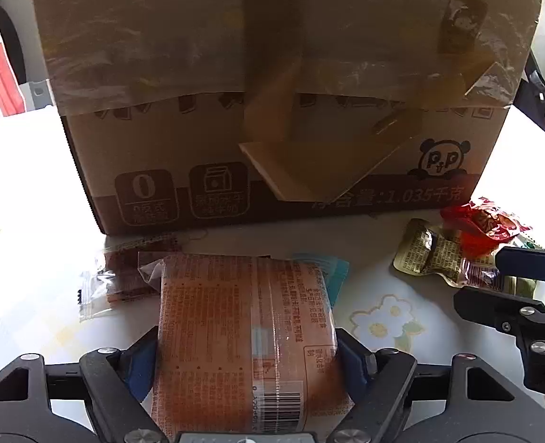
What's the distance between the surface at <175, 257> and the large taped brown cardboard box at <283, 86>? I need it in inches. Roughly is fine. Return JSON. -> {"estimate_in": 4}
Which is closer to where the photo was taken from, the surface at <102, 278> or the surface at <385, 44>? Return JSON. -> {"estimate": "surface at <385, 44>"}
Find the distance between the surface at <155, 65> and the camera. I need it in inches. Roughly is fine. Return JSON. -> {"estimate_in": 6}
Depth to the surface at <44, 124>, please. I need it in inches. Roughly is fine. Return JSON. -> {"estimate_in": 14}
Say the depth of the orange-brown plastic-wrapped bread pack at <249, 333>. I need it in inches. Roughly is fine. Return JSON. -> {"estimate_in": 5}
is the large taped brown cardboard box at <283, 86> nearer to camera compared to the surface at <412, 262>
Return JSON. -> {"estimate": true}
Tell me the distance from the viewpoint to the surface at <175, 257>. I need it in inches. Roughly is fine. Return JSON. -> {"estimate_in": 6}
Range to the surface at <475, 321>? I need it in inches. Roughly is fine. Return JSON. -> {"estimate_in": 6}
